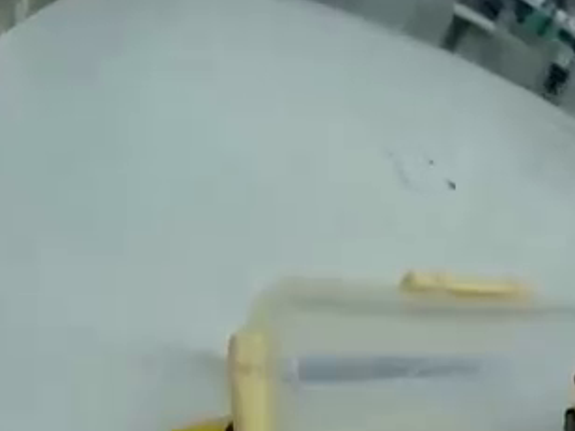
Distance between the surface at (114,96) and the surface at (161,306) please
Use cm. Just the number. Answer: 20.2
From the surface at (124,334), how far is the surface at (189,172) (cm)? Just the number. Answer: 12.1
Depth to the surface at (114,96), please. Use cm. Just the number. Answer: 30.0
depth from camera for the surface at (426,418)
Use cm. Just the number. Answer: 15.5
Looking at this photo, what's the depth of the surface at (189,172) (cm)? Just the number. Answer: 25.6
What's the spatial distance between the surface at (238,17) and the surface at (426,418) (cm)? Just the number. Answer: 55.6
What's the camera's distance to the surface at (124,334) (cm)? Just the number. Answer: 16.5
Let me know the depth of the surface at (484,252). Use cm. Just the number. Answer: 27.9
